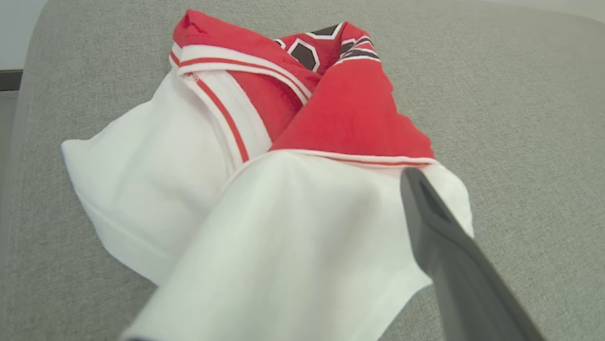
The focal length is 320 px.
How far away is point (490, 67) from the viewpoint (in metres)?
0.316

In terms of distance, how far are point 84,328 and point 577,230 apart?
0.317 metres

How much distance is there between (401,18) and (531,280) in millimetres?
281

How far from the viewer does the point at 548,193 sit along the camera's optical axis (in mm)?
239

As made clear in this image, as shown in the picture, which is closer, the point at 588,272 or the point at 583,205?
the point at 588,272

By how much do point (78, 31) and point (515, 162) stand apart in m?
0.350

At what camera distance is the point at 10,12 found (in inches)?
20.20

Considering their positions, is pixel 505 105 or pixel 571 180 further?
pixel 505 105

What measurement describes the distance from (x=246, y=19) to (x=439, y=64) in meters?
0.181

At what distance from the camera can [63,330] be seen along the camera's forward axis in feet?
0.479

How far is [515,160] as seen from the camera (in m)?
0.251

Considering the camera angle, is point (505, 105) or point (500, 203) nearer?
point (500, 203)

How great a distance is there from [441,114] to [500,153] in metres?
0.056

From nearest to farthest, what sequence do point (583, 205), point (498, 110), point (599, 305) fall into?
point (599, 305) → point (583, 205) → point (498, 110)

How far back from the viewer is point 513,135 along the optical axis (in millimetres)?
266

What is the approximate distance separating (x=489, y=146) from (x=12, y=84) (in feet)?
2.517

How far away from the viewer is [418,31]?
335 mm

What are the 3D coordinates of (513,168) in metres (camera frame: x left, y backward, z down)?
(-0.166, -0.245, -0.002)

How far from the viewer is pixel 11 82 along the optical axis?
23.77 inches

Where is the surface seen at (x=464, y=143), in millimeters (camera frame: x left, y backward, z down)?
(-127, -249, -22)

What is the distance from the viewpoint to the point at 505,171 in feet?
0.793

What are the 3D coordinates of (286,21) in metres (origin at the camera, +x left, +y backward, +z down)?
(0.014, -0.310, -0.137)

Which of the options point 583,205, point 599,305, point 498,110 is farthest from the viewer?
point 498,110
